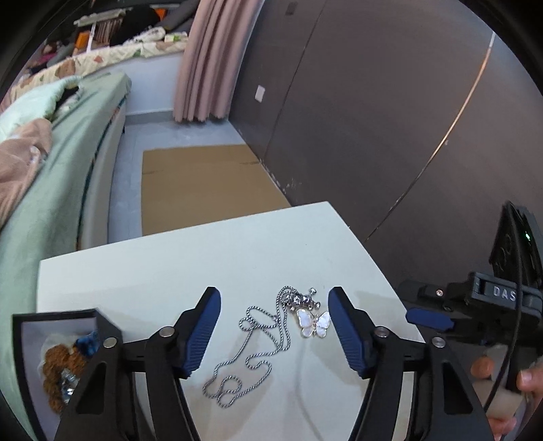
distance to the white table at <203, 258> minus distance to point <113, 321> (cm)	7.5
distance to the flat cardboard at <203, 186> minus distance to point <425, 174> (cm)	48.0
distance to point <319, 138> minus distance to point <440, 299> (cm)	65.5
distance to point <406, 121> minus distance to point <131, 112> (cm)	-60.4
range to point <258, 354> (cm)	17.0
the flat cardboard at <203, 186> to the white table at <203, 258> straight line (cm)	80.1
